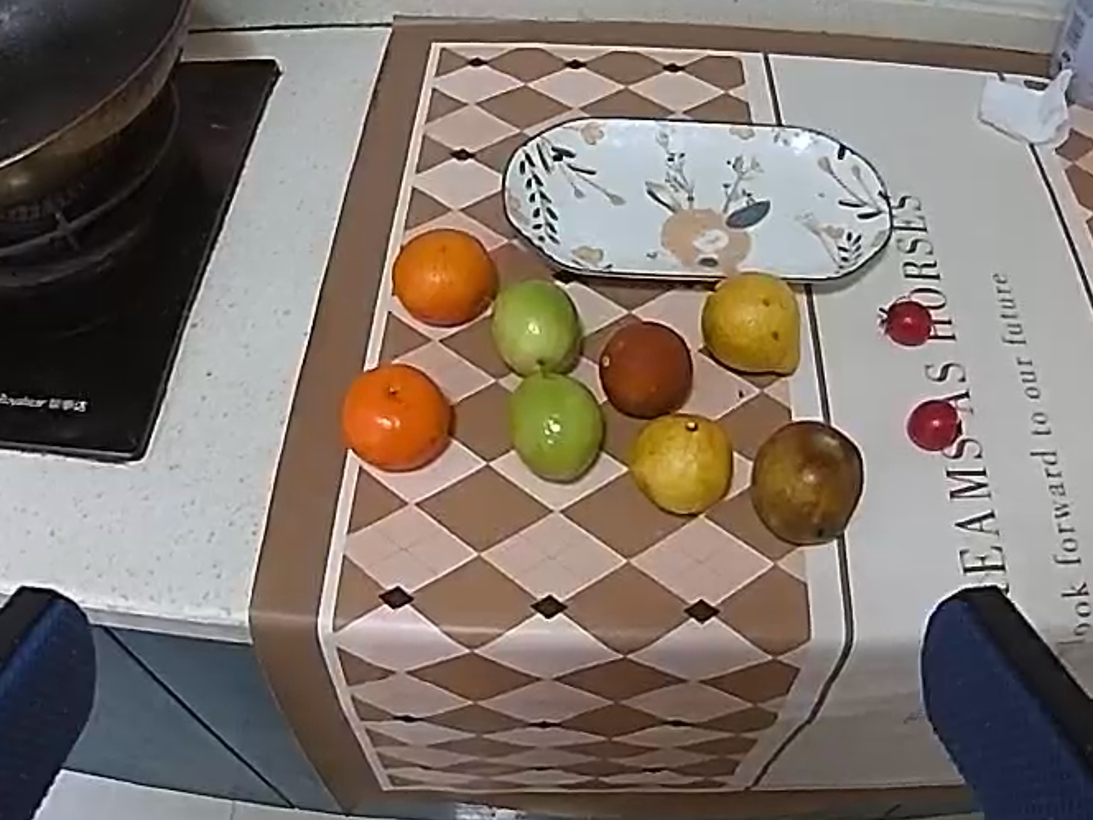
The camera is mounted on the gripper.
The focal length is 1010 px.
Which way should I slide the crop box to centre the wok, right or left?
left
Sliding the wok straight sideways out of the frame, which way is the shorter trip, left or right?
left
